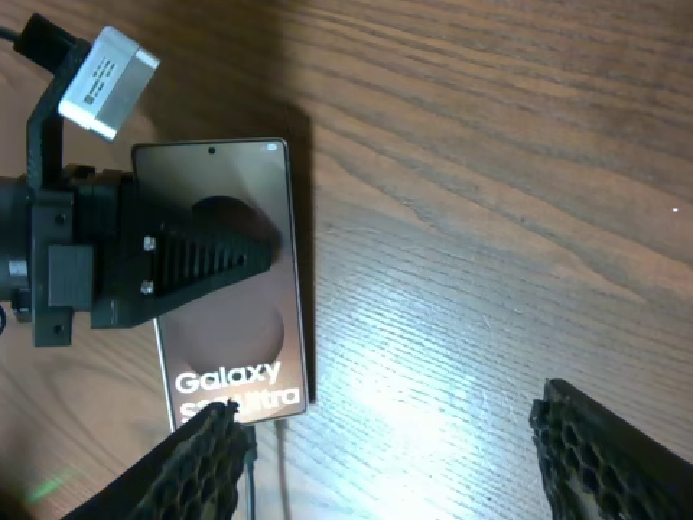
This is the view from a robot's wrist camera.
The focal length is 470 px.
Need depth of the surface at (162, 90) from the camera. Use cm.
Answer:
30.0 cm
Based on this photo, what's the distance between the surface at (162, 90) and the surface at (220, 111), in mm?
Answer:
47 mm
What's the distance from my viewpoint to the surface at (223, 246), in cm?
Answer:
23.7 cm
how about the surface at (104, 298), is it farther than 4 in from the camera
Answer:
yep
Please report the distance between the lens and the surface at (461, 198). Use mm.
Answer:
232 mm
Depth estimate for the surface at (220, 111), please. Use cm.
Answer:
28.4 cm
